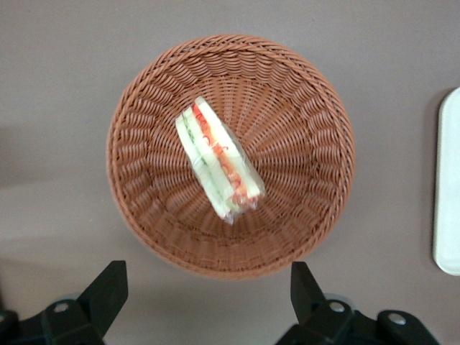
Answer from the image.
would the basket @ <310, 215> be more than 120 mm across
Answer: yes
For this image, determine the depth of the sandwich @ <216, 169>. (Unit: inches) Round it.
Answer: The sandwich @ <216, 169> sits about 11 in away.
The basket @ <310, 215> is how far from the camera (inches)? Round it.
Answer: 14 in or so.
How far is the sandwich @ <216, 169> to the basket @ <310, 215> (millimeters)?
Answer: Best guess: 155 mm.
